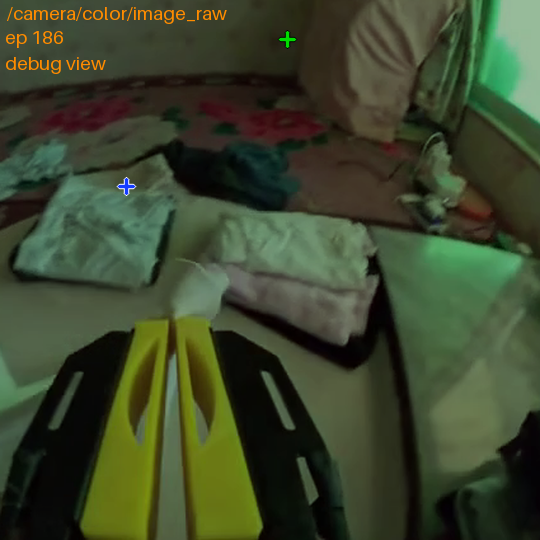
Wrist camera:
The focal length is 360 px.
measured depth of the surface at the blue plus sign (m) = 1.13
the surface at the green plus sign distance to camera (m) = 2.57
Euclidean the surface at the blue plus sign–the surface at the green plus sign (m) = 2.19
